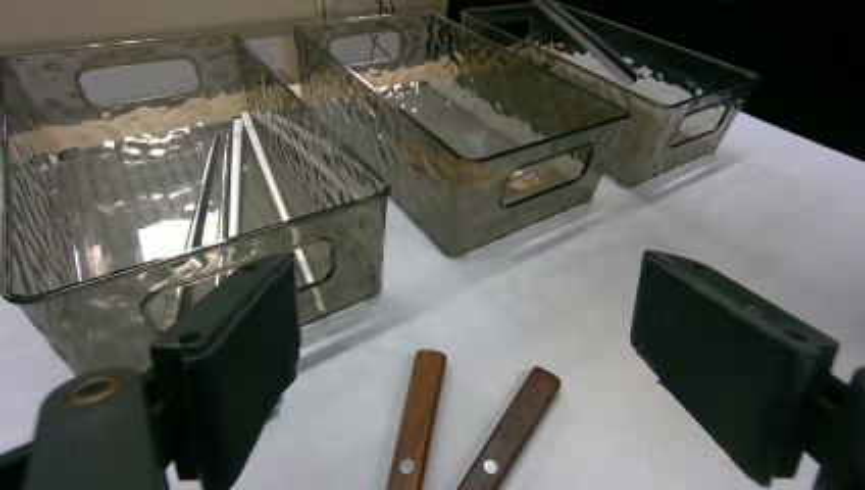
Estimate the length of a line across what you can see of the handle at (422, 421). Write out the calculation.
Actual size: about 1.5 cm
Edge pixels: (402, 418), (434, 424)
Apparent size = sqrt((434 - 402)^2 + (424 - 418)^2) = 33 px
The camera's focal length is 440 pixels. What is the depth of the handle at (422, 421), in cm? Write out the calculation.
Distance = focal length * actual size / apparent size = 440 * 1.5 / 33 = 20.0 cm
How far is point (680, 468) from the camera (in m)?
0.206
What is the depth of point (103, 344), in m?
0.177
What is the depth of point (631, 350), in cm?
25.5
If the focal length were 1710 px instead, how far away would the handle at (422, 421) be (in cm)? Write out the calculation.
Distance = focal length * actual size / apparent size = 1710 * 1.5 / 33 = 77.7 cm
